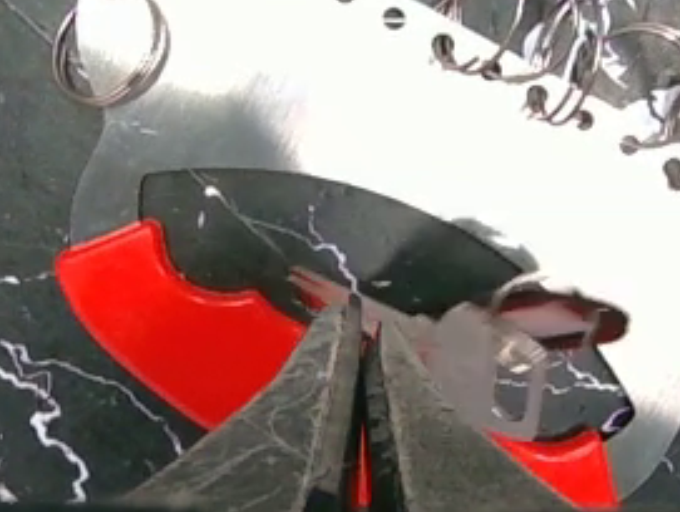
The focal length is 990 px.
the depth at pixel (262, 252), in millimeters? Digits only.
184
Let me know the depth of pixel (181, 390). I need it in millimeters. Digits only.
182
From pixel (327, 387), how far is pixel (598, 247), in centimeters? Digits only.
9
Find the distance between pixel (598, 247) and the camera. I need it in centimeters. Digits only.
19
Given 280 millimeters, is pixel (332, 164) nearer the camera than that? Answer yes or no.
Yes.
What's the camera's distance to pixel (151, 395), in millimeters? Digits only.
187
